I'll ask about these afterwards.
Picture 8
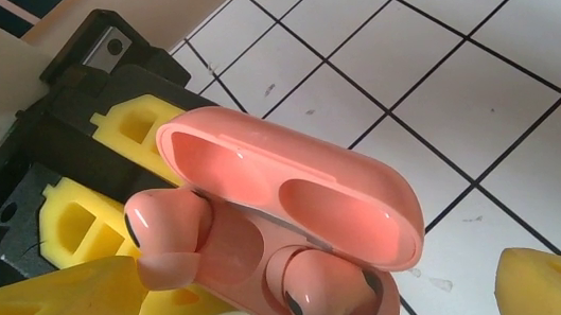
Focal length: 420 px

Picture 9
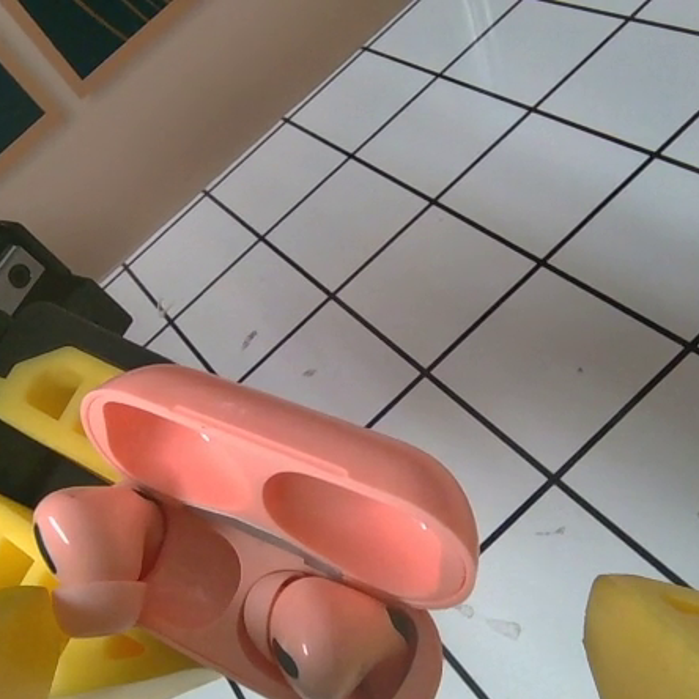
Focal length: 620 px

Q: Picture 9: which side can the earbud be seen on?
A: left
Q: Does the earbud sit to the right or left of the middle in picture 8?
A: left
